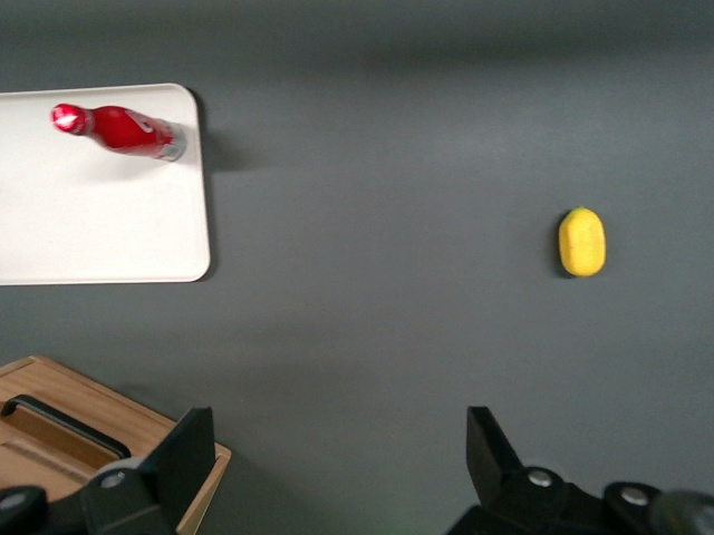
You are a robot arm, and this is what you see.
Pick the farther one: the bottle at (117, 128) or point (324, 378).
point (324, 378)
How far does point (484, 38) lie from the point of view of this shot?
0.528 m
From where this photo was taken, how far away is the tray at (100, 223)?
0.603 m
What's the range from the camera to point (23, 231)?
0.613 m
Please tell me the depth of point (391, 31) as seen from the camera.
0.534 m
